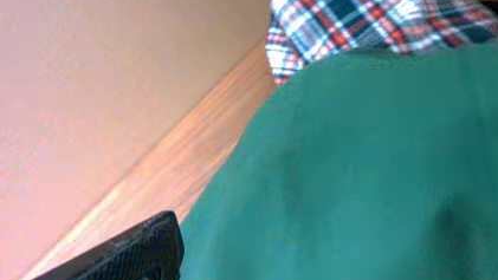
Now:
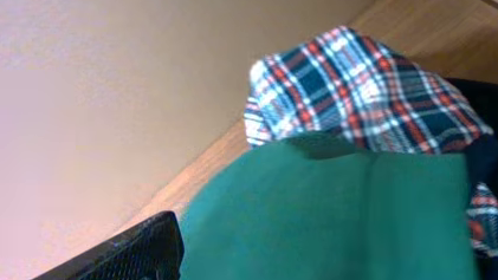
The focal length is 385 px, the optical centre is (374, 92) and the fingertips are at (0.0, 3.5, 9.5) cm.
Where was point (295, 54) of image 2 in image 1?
out of view
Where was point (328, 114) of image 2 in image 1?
[364, 34]
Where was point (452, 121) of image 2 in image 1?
[491, 32]
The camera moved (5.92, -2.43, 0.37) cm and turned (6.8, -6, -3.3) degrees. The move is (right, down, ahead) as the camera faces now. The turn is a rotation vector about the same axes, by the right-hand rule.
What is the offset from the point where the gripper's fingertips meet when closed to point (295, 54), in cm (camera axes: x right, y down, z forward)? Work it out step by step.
In image 1: out of view, so can't triangulate
Depth ≈ 31.4 cm
Right of the camera = (x − centre x) × depth / focal length = (295 − 374) × 31.4 / 385 = -6.4 cm
Down from the camera = (y − centre y) × depth / focal length = (54 − 92) × 31.4 / 385 = -3.1 cm
Offset = (right, down, depth) − fingertips = (-6.4, -3.1, 31.4) − (0.0, 3.5, 9.5) = (-6.4, -6.6, 21.9) cm
If I closed now, would that point be between the fingertips? no
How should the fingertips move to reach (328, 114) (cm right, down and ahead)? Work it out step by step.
In image 1: (364, 34)
Lens distortion: small
Without the rotation = (364, 34) rotated by (-6.8, 6, 3.3) degrees = (406, 81)
Shift in x = 406 − 328 = 78 px
Pixels from centre = 406 − 374 = 32 px
Depth = (focal length × move right − pixels from centre × move ahead) / shift = (385 × 5.92 − 32 × 0.37) / 78 = (2279.2 − 11.84) / 78 = 2267.36 / 78 = 29.1 cm
Right of the camera = (x − centre x) × depth / focal length = (328 − 374) × 29.1 / 385 = -3.5 cm
Down from the camera = (y − centre y) × depth / focal length = (114 − 92) × 29.1 / 385 = 1.7 cm
Offset = (right, down, depth) − fingertips = (-3.5, 1.7, 29.1) − (0.0, 3.5, 9.5) = (-3.5, -1.8, 19.6) cm
If I closed now, would that point be between the fingertips? no
